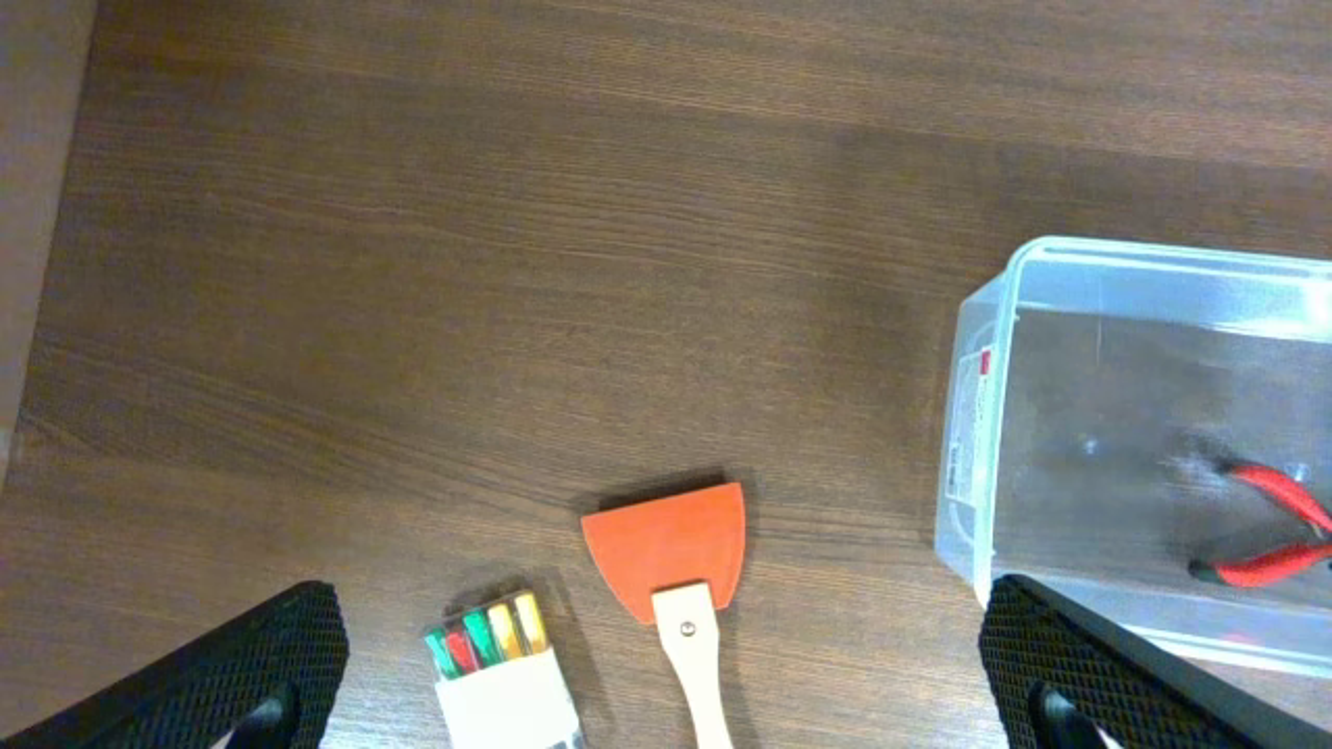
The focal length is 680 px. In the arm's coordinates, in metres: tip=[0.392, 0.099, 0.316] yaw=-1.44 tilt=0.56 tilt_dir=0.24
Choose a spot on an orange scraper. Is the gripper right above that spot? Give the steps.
Orange scraper: pixel (662, 541)
Spot straight below the gripper: (700, 484)
Offset right in the image ≈ -0.023 m
Offset up in the image ≈ -0.033 m
Image right, in the arm's axes = (cos(yaw), sin(yaw)) = (cos(-1.44), sin(-1.44)) = (0.130, -0.991)
Image up, in the arm's axes = (-sin(yaw), cos(yaw)) = (0.991, 0.130)
Move = offset right × image right + offset up × image up = -0.023 × (0.130, -0.991) + (-0.033) × (0.991, 0.130) = (-0.036, 0.019) m
Goal = tip + move = (0.392, 0.099) + (-0.036, 0.019) = (0.356, 0.118) m
Distance to move = √((-0.036)² + 0.019²) = 0.041 m
Lined up (within 0.02 m)? 0.041 ≥ 0.02, so no
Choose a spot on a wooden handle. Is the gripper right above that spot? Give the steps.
Wooden handle: pixel (687, 616)
Spot straight below the gripper: (700, 484)
Offset right in the image ≈ -0.007 m
Offset up in the image ≈ -0.077 m
Image right, in the arm's axes = (cos(yaw), sin(yaw)) = (cos(-1.44), sin(-1.44)) = (0.130, -0.991)
Image up, in the arm's axes = (-sin(yaw), cos(yaw)) = (0.991, 0.130)
Move = offset right × image right + offset up × image up = -0.007 × (0.130, -0.991) + (-0.077) × (0.991, 0.130) = (-0.077, -0.003) m
Goal = tip + move = (0.392, 0.099) + (-0.077, -0.003) = (0.315, 0.096) m
Distance to move = √((-0.077)² + (-0.003)²) = 0.077 m
Lined up (within 0.02 m)? 0.077 ≥ 0.02, so no
